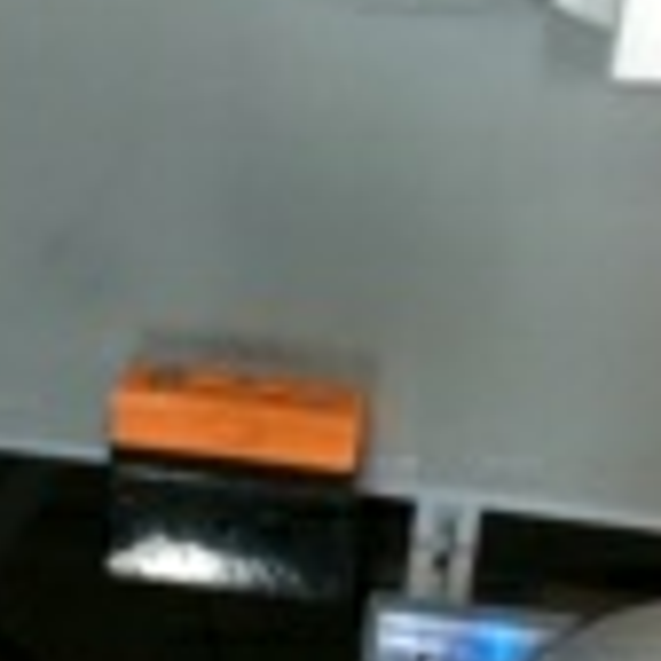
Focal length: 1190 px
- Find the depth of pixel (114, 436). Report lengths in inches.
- 11.1 in
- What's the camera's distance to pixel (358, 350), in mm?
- 282 mm
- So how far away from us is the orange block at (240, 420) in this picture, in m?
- 0.278 m
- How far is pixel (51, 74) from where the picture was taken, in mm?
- 269 mm
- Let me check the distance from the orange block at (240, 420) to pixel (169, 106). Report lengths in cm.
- 7.2 cm
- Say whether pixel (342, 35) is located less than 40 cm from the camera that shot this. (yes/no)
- yes
